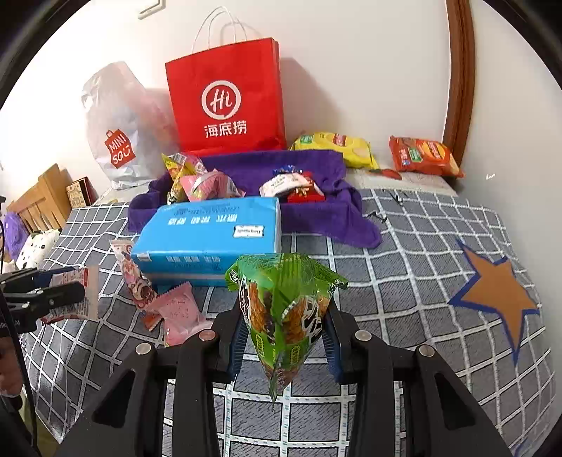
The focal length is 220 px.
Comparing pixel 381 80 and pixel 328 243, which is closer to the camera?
pixel 328 243

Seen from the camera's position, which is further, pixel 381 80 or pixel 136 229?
pixel 381 80

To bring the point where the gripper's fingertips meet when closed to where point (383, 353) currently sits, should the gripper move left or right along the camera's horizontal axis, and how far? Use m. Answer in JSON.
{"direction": "right", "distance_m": 0.034}

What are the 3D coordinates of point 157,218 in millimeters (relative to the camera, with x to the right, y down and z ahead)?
(-144, -24, 215)

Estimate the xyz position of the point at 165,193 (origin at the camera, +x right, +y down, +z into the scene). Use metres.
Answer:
(-0.220, -0.085, 0.352)

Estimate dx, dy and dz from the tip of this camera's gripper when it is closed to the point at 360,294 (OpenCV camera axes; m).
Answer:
(0.073, 0.017, 0.069)

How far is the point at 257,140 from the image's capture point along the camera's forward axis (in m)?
0.400

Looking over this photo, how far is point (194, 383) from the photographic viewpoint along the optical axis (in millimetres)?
51

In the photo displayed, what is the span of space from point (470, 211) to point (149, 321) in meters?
0.518

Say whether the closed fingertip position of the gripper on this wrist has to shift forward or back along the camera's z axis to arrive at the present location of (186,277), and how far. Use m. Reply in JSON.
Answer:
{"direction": "forward", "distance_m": 0.075}

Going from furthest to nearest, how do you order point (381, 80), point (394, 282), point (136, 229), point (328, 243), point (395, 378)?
point (381, 80) → point (136, 229) → point (328, 243) → point (394, 282) → point (395, 378)

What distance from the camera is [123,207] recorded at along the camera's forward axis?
13.51 inches

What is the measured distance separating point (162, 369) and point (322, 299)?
0.073 m

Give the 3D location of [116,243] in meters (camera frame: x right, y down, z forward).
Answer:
(-0.207, 0.005, 0.207)

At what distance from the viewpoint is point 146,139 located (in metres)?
0.367

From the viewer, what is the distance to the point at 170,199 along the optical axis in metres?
0.308

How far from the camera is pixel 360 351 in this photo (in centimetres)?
7.0

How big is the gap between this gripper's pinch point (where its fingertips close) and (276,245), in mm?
64

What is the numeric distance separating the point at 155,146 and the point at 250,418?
512 mm

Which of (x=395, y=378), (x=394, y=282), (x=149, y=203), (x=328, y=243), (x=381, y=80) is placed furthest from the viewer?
(x=381, y=80)

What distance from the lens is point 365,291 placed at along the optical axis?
200mm

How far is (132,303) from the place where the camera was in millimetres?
197

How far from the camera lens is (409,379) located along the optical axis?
6.0 centimetres

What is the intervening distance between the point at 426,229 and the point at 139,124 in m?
0.567

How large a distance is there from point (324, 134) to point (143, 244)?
16.77 inches

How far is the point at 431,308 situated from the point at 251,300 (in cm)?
18.8

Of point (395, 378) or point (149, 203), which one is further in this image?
point (149, 203)
